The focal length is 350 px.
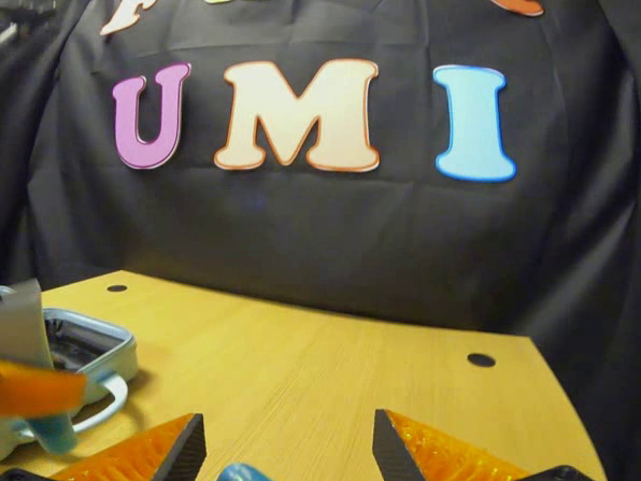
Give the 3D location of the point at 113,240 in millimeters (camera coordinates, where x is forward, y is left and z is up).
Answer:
(894, 612, 10)

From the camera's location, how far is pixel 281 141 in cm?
74.0

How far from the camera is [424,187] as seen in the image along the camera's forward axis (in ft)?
2.29

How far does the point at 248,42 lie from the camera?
0.73 meters

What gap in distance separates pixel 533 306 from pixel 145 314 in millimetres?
893

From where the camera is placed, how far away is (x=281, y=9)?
717mm

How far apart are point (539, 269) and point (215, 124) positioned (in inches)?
33.70

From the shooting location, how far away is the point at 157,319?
645 millimetres

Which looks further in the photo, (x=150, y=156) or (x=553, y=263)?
(x=150, y=156)

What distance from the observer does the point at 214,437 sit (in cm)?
33.4

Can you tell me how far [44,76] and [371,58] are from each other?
43.03 inches

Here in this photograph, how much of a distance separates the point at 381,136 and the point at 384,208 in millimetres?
177

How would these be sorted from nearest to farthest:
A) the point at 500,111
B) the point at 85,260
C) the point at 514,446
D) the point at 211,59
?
the point at 514,446
the point at 500,111
the point at 211,59
the point at 85,260

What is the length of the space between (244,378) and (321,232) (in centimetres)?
39.8

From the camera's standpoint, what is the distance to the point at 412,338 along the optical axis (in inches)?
26.06

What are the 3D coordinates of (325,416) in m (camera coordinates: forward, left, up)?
(0.399, -0.011, -0.261)

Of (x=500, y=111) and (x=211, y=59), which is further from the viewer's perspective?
(x=211, y=59)

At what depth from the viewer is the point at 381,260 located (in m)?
0.74

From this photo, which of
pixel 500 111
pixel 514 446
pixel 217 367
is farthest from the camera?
pixel 500 111

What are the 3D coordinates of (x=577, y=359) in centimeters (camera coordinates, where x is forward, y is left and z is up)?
(67.3, -69.1, -33.4)

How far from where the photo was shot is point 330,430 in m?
0.37

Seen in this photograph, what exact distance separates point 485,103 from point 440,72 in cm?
12.7

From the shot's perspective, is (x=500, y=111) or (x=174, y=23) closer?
(x=500, y=111)
